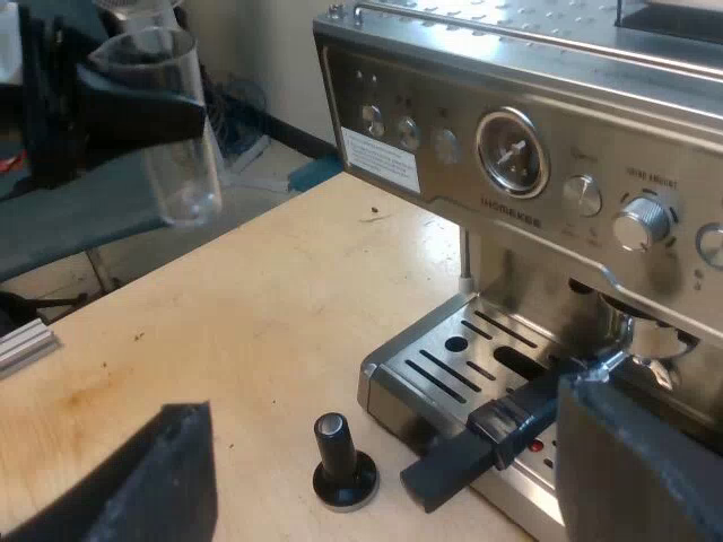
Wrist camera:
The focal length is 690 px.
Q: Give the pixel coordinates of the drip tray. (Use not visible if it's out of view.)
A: (441, 363)
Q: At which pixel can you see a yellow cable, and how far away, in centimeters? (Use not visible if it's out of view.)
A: not visible
